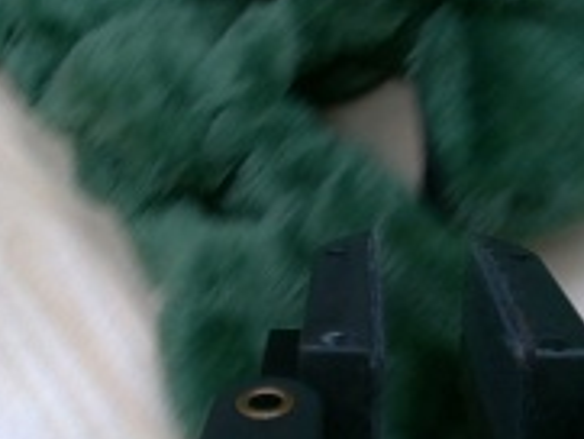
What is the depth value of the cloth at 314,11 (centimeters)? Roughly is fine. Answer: Approx. 15 centimeters
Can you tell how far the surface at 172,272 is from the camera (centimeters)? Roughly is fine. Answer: Approx. 12 centimeters
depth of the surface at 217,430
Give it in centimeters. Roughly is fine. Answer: Approx. 6 centimeters
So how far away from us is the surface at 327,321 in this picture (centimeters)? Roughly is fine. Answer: Approx. 8 centimeters
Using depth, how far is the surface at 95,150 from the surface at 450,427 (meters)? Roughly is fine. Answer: Approx. 0.09 meters
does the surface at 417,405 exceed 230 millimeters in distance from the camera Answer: No
